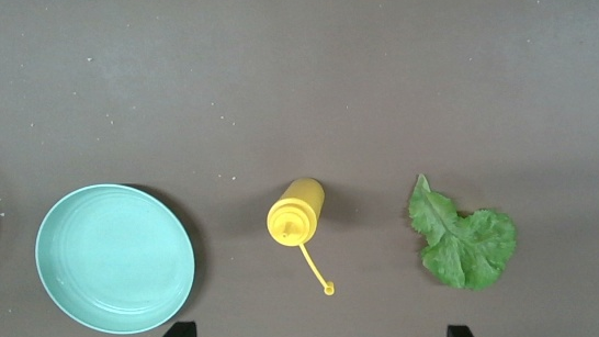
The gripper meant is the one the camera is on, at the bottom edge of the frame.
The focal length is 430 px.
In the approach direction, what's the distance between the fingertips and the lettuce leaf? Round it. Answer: 38 centimeters
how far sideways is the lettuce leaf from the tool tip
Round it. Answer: right by 16 centimeters
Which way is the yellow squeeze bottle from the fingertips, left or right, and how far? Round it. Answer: left by 4 centimeters
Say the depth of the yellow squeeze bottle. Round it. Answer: 40 centimeters
